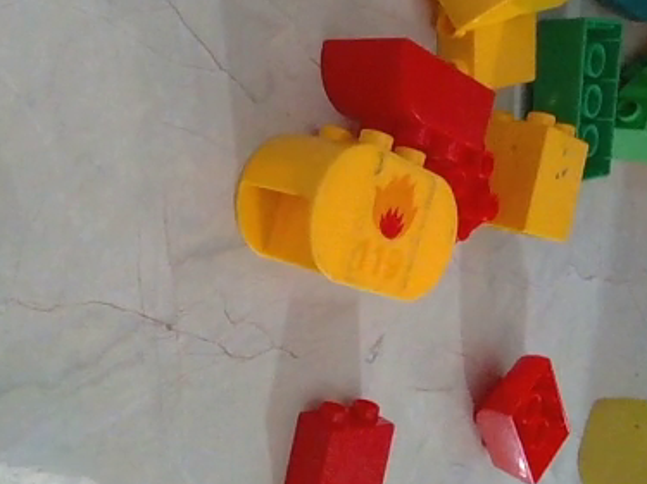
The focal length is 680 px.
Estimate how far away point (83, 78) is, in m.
0.161
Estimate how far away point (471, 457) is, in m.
0.292
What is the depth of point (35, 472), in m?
0.167
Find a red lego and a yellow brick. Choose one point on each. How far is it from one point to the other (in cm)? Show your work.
Red lego: at (342, 445), depth ≈ 21.4 cm
Yellow brick: at (539, 152), depth ≈ 23.3 cm
Gap across the image ≈ 11.8 cm
Depth gap = 23.3 - 21.4 = 1.9 cm
Straight-line distance = √(gap across the image² + depth gap²) = √(11.8² + 1.9²) = 12.0 cm
